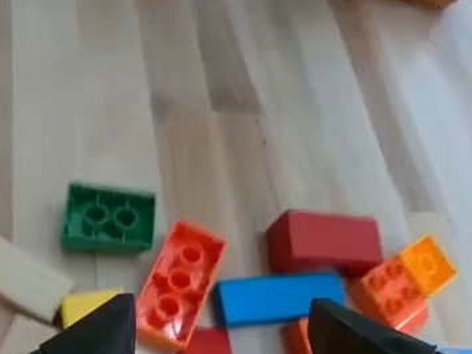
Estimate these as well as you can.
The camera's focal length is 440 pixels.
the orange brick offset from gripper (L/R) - left by 1.4 centimeters
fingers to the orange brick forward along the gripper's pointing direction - 11.0 centimeters
